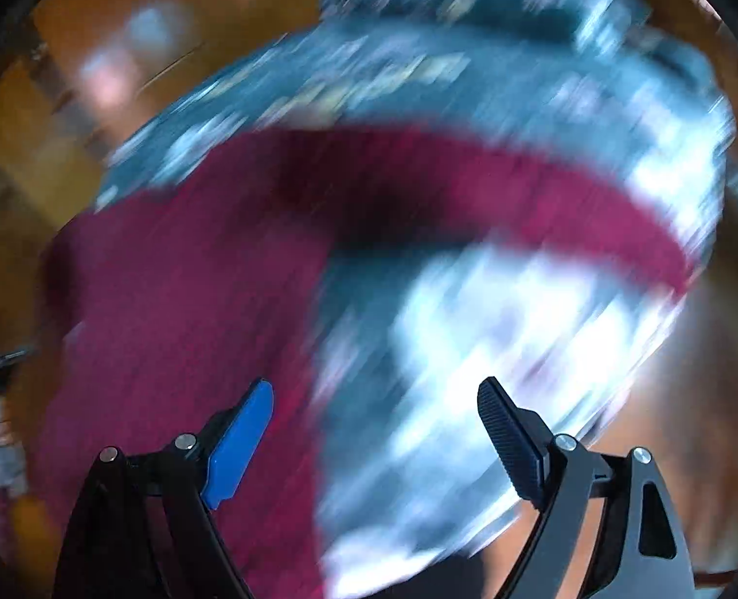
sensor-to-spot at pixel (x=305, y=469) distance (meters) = 0.156
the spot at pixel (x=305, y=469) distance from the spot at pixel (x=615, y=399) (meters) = 0.234
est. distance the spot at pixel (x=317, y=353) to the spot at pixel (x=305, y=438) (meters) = 0.054
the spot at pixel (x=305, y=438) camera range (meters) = 0.162
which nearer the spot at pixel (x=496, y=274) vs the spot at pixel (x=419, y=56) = spot at pixel (x=496, y=274)
